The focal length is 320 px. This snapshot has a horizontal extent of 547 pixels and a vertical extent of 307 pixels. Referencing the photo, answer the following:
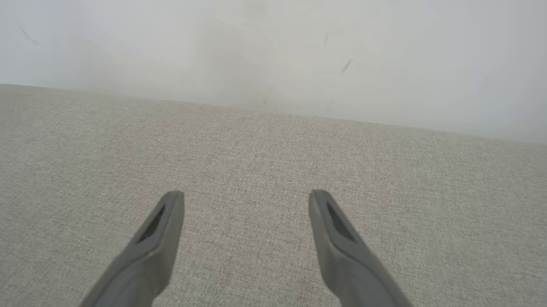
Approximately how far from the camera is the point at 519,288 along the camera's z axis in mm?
175

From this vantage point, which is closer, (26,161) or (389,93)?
(26,161)

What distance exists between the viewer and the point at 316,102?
489 millimetres

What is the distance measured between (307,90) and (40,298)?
0.407 meters

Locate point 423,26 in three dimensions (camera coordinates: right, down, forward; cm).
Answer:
(18.2, -15.4, 39.4)

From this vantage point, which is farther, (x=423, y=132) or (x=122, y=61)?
(x=122, y=61)

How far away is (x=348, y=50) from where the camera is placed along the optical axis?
0.432m

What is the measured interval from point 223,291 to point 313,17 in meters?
0.363

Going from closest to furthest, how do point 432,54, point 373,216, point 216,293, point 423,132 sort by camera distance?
point 216,293 < point 373,216 < point 423,132 < point 432,54

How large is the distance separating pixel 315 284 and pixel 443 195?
0.125 meters

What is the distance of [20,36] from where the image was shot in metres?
0.545

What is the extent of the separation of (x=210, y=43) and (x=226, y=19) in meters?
0.045

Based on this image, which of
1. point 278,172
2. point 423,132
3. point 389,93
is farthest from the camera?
point 389,93

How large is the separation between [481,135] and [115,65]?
58.9 cm

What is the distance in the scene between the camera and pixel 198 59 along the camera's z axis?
491mm

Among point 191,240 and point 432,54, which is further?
point 432,54

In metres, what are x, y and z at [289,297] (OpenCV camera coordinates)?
(0.009, 0.078, 0.166)

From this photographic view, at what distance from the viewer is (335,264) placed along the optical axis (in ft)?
0.265

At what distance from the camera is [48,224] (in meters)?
0.199

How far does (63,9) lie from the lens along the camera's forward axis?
0.492 metres

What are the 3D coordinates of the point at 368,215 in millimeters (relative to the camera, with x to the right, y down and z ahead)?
(64, 42, 215)

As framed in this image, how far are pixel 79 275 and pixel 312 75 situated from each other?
0.385 m

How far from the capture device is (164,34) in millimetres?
478
